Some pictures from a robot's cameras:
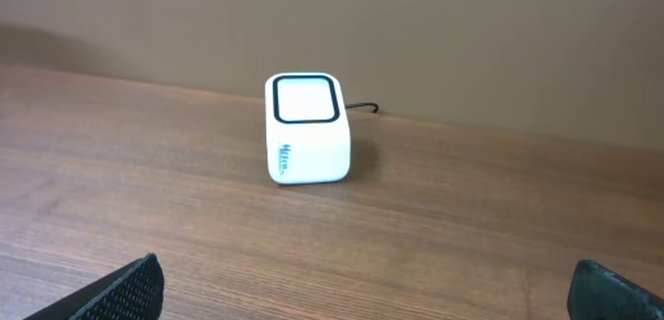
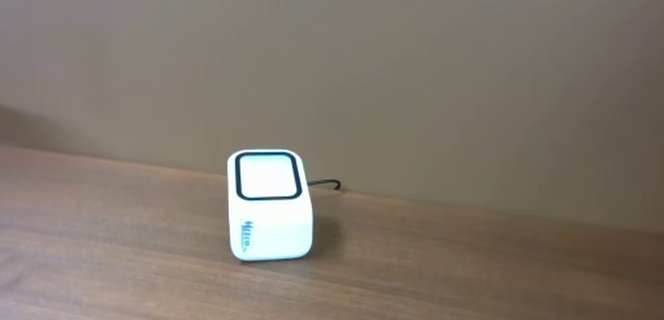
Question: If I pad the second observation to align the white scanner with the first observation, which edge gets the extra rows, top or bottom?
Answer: bottom

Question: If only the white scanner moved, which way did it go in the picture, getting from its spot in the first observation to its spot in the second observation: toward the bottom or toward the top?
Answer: toward the bottom

